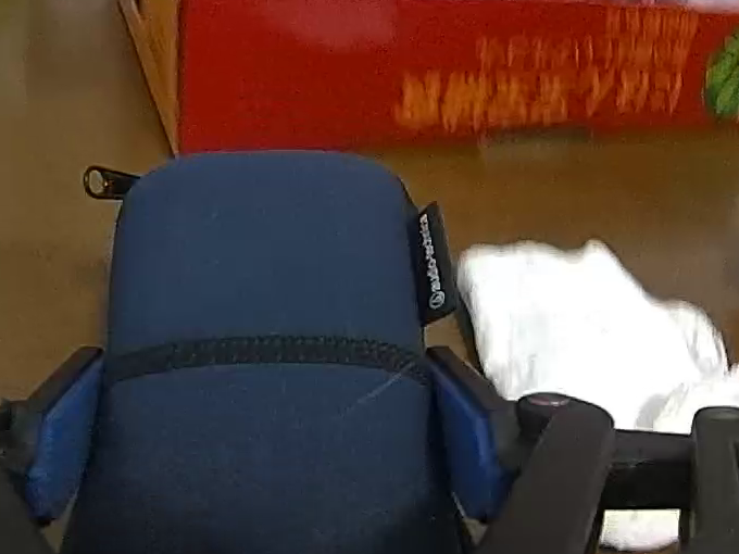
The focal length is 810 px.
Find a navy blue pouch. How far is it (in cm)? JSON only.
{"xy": [267, 438], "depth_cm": 11.9}
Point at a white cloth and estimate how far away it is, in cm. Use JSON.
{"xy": [563, 320], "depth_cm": 21.9}
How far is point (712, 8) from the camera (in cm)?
33.5
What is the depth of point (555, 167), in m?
0.33
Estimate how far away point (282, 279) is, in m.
0.14
